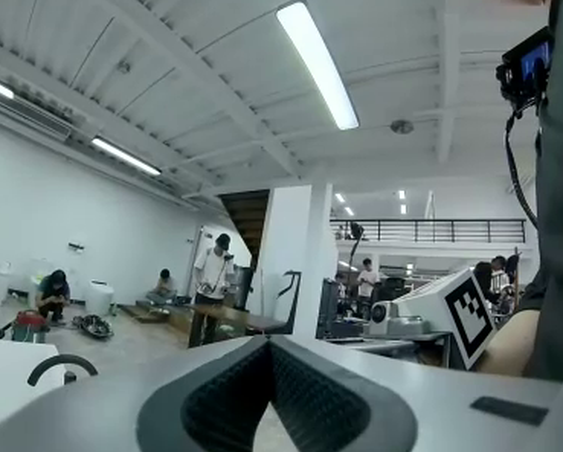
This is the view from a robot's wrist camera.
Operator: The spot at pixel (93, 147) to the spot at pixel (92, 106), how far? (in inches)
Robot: approximately 64.8 inches
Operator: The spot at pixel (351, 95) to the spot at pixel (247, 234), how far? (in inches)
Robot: approximately 146.3 inches
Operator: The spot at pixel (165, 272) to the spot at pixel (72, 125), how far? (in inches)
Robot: approximately 130.5 inches
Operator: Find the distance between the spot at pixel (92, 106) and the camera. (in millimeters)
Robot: approximately 2277 millimeters
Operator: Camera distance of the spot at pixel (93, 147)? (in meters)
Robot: approximately 3.496 meters
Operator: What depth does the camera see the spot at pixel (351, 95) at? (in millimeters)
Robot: approximately 2000 millimeters
